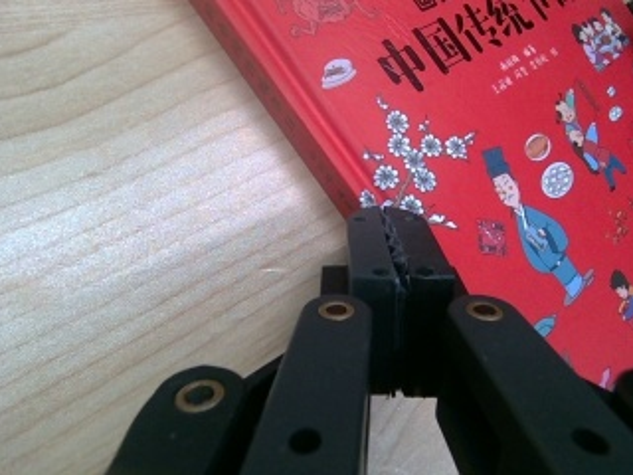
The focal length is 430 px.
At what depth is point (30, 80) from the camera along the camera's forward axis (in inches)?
3.87

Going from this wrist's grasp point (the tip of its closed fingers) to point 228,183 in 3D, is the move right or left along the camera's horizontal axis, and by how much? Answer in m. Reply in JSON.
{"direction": "left", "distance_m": 0.038}

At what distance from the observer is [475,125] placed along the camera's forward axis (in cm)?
11.8

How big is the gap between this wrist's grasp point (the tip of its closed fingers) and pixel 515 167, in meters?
0.05

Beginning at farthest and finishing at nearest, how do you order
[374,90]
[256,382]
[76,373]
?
1. [374,90]
2. [76,373]
3. [256,382]

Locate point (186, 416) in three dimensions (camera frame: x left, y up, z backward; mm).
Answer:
(16, -23, -55)

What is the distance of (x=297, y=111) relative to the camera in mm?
109

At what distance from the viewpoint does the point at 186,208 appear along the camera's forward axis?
10.2 centimetres

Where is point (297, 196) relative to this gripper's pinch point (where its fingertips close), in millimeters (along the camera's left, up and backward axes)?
(21, 13, -2)

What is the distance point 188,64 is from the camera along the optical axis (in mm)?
113

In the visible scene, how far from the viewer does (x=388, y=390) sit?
0.08 metres

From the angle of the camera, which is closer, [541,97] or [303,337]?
[303,337]

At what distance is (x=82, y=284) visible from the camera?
0.09m

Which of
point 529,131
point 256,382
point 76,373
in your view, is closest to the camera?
point 256,382

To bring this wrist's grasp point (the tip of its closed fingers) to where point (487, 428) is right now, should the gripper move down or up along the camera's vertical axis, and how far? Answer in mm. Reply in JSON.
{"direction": "down", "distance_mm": 24}

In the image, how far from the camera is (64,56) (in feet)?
0.34

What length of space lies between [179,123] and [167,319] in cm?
4.7

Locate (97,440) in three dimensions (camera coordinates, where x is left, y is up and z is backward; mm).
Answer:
(41, -39, -84)

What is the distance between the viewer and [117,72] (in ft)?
0.35

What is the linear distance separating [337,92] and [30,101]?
0.07 metres

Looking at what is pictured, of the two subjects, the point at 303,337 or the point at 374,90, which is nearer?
the point at 303,337

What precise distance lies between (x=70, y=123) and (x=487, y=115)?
0.11 m

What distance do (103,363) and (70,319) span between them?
0.036 feet

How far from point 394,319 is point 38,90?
0.09 meters

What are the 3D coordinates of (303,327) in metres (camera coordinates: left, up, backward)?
(0.002, -0.014, -0.067)

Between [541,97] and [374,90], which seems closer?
[374,90]

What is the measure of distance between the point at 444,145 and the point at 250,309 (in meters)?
0.06
